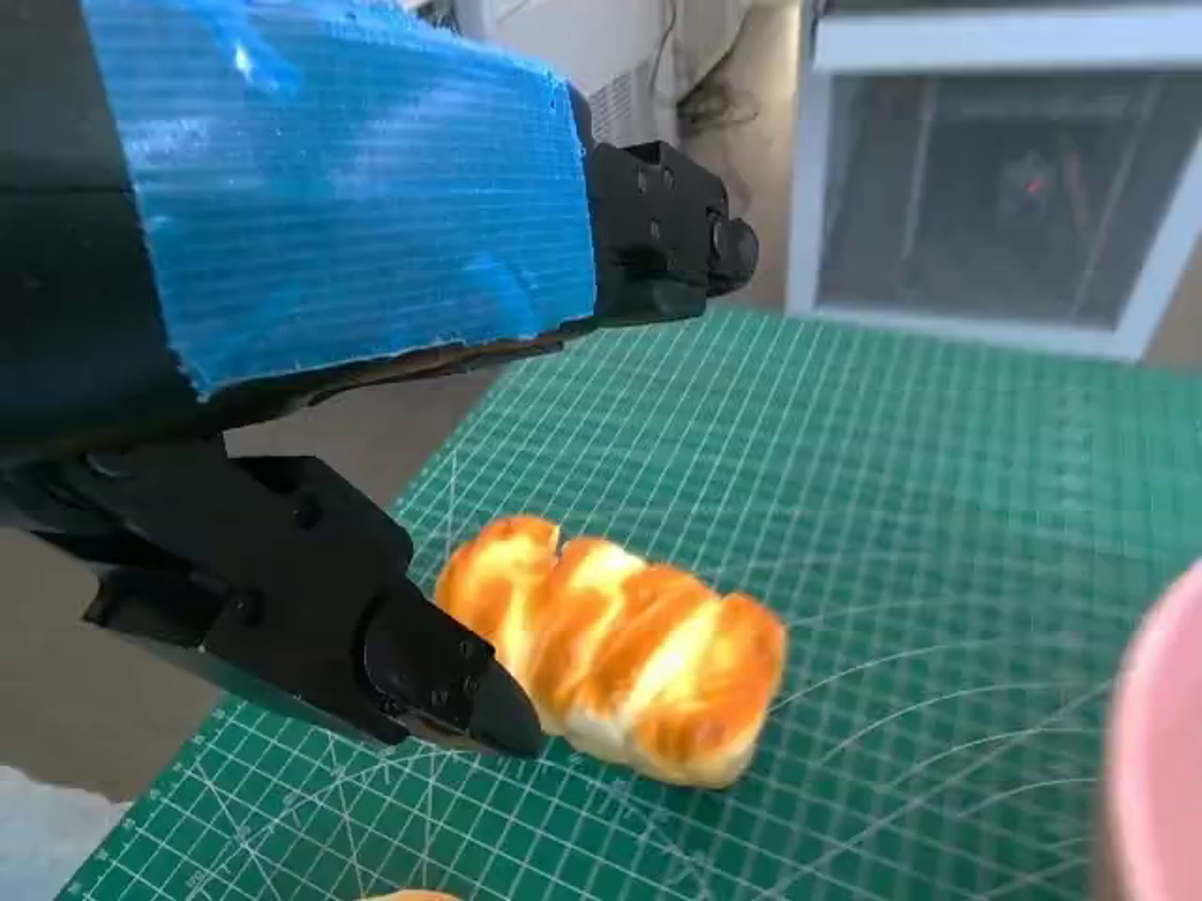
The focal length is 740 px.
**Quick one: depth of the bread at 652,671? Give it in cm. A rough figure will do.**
20 cm.

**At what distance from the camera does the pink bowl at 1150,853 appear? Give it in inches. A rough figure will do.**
4 in.

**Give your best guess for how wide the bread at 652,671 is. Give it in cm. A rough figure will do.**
6 cm.

